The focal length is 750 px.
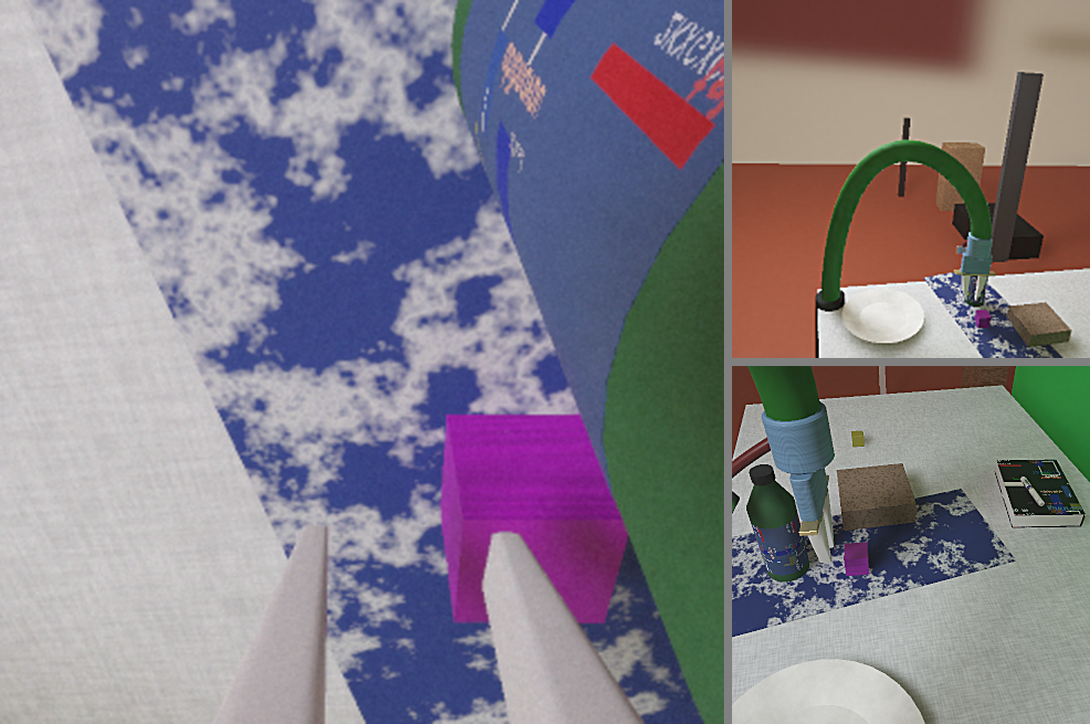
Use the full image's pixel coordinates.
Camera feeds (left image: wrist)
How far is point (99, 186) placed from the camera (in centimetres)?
15.7

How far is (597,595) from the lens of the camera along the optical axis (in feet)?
0.582

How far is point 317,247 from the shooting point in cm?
16.4

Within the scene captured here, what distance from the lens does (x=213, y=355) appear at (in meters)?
0.180

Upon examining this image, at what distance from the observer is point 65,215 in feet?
0.529

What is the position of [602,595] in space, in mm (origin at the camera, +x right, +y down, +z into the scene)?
(54, 53, 177)

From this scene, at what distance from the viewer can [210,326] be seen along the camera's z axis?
17.5 cm

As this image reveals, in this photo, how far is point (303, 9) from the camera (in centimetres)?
13.6

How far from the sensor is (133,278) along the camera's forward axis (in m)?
0.171

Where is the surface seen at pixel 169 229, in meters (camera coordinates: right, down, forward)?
(-0.042, -0.029, 0.161)

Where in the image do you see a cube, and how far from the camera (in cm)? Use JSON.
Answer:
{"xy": [532, 498], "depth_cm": 16.8}
